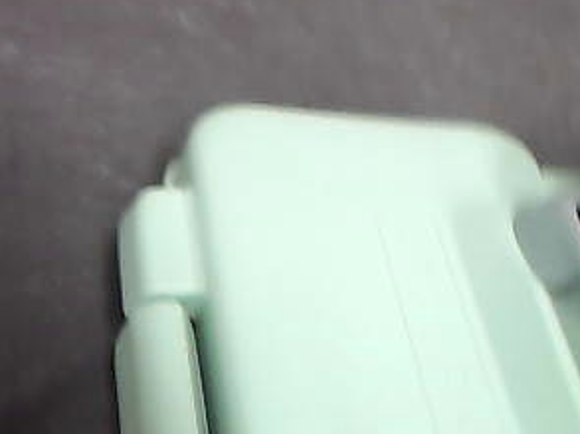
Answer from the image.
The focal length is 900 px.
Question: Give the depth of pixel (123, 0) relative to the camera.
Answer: approximately 0.521m

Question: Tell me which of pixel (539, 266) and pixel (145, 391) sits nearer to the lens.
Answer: pixel (145, 391)

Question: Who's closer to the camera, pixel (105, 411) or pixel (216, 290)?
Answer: pixel (216, 290)

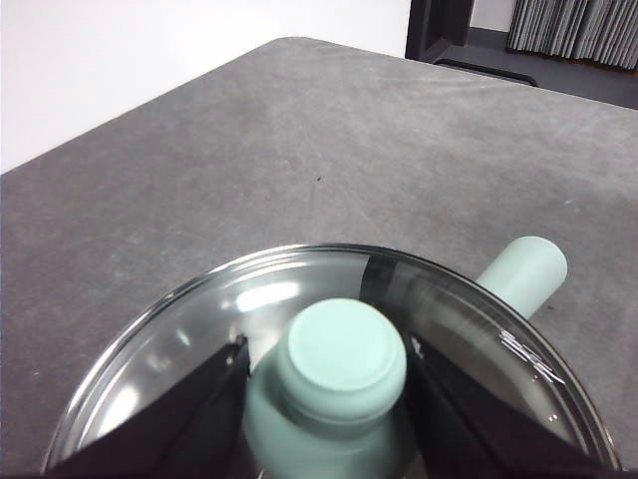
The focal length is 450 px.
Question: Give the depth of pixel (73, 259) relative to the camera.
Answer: approximately 0.386m

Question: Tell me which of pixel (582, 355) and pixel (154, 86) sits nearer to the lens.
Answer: pixel (582, 355)

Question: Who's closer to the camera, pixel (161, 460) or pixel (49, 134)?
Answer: pixel (161, 460)

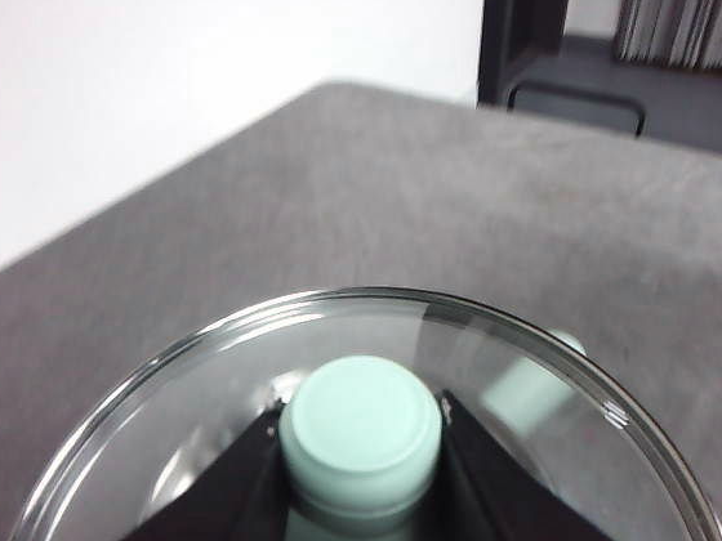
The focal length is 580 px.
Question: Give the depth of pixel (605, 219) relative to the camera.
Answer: approximately 0.603m

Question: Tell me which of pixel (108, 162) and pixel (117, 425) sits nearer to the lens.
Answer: pixel (117, 425)

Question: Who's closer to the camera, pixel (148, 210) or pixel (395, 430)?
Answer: pixel (395, 430)

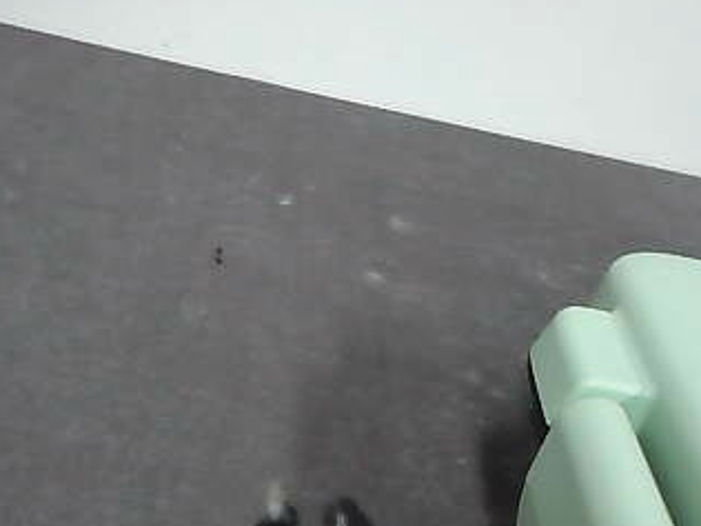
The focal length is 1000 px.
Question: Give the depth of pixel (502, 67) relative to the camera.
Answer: approximately 0.711m

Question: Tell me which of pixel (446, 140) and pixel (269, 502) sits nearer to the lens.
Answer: pixel (269, 502)

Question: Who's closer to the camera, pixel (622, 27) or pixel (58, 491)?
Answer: pixel (58, 491)

